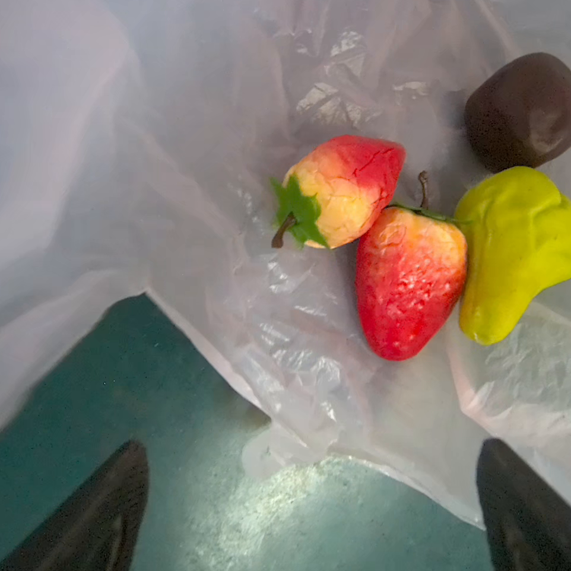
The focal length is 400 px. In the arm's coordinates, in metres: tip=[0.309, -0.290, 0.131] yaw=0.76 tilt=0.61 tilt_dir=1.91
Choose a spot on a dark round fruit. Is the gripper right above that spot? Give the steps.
Dark round fruit: pixel (524, 109)
Spot straight below the gripper: (247, 367)
Offset right in the picture: about 0.147 m
Offset up in the picture: about 0.130 m
Picture right, in the arm's axes = (cos(yaw), sin(yaw)) = (cos(0.76), sin(0.76)) = (0.725, 0.689)
Picture up, in the arm's axes = (-sin(yaw), cos(yaw)) = (-0.689, 0.725)
Move = offset right * picture right + offset up * picture up = 0.147 * (0.725, 0.689) + 0.130 * (-0.689, 0.725) = (0.017, 0.196) m
New position = tip + move = (0.309, -0.290) + (0.017, 0.196) = (0.326, -0.094) m
Distance to move = sqrt(0.017^2 + 0.196^2) = 0.197 m
Lined up (within 0.02 m)? 0.197 >= 0.02, so no
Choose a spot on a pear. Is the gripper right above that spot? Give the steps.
Pear: pixel (519, 251)
Spot straight below the gripper: (247, 367)
Offset right in the picture: about 0.131 m
Offset up in the picture: about 0.055 m
Picture right, in the arm's axes = (cos(yaw), sin(yaw)) = (cos(0.76), sin(0.76)) = (0.725, 0.689)
Picture up, in the arm's axes = (-sin(yaw), cos(yaw)) = (-0.689, 0.725)
Move = offset right * picture right + offset up * picture up = 0.131 * (0.725, 0.689) + 0.055 * (-0.689, 0.725) = (0.057, 0.130) m
New position = tip + move = (0.309, -0.290) + (0.057, 0.130) = (0.366, -0.160) m
Distance to move = sqrt(0.057^2 + 0.130^2) = 0.142 m
Lined up (within 0.02 m)? 0.142 >= 0.02, so no
